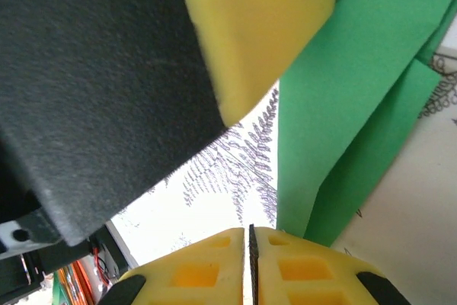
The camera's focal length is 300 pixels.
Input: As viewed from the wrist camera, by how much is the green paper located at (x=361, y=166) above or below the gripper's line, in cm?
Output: up 3
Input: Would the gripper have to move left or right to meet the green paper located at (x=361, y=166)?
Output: right
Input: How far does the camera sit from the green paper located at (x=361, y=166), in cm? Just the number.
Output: 7
